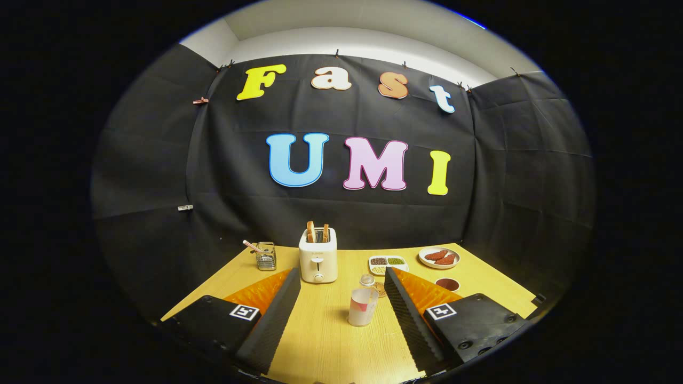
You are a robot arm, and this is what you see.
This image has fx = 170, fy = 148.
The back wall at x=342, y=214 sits 34.4 in from the camera.
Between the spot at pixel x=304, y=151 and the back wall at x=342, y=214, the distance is 15.9 in.
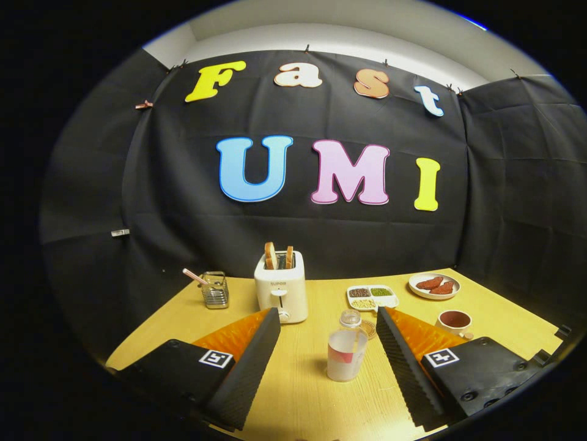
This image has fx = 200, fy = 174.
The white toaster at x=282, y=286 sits 16.6 in from the camera.
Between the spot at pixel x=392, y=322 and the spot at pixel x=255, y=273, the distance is 14.8 in.
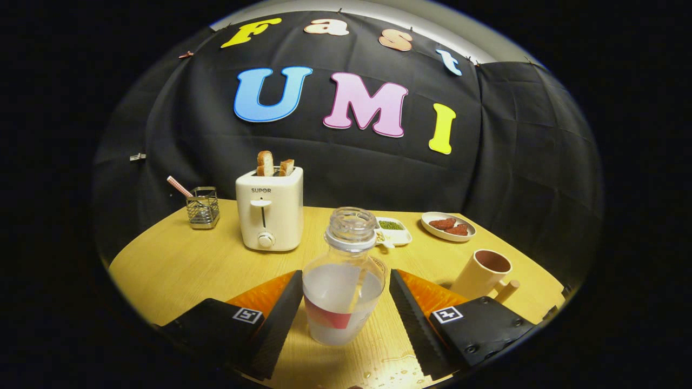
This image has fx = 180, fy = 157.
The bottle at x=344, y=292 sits 3.9 in from the camera.
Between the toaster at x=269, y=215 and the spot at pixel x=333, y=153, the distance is 17.1 in.
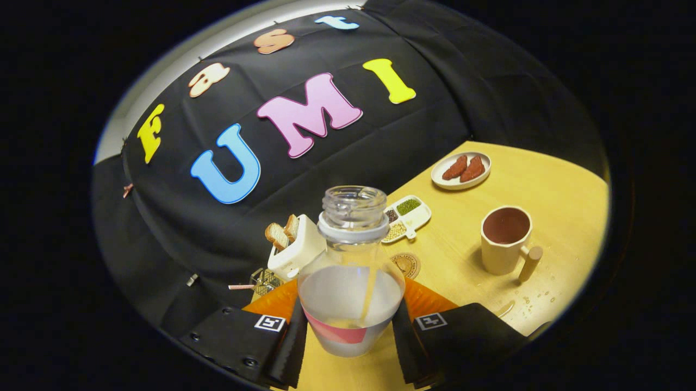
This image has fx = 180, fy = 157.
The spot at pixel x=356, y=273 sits 3.3 in from the camera.
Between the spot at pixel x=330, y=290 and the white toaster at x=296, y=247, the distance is 11.2 in.
